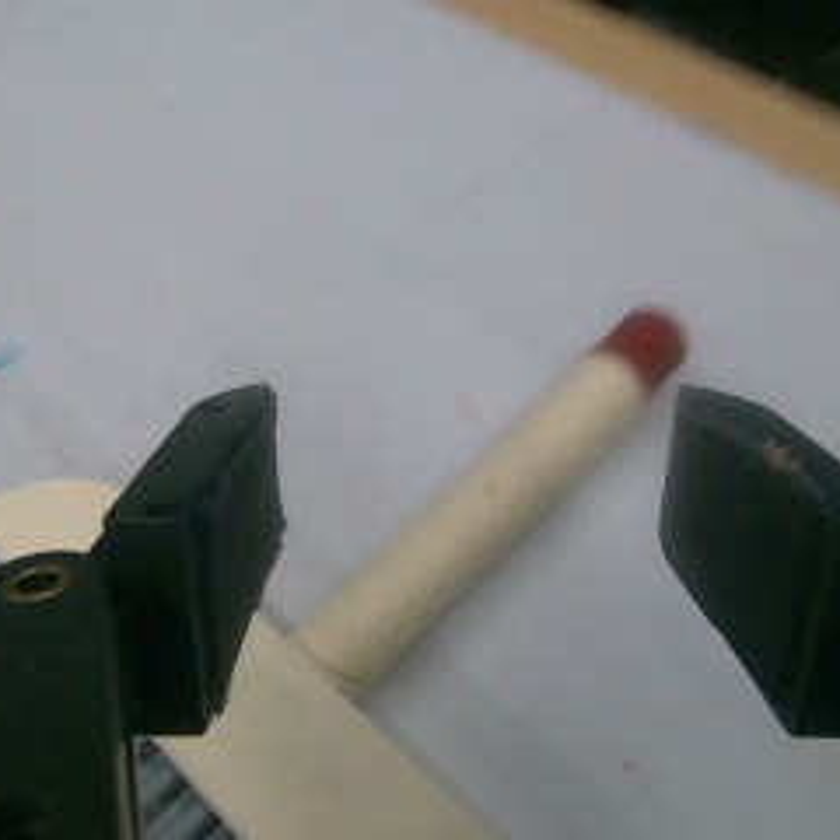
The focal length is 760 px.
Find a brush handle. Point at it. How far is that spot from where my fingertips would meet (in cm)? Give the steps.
Where the fingertips would meet: pixel (471, 464), depth ≈ 11.2 cm
Brush handle: pixel (488, 509), depth ≈ 19.7 cm
Forward = object depth − fingertip depth = 19.7 − 11.2 = 8.5 cm
Right of the fingertips ≈ 1.1 cm
Down from the fingertips ≈ 1.7 cm
Distance = √(forward² + right² + down²) = √(8.5² + 1.1² + 1.7²) = 8.7 cm
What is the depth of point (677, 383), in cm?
23.7
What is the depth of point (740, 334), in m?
0.252
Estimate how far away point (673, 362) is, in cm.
23.0
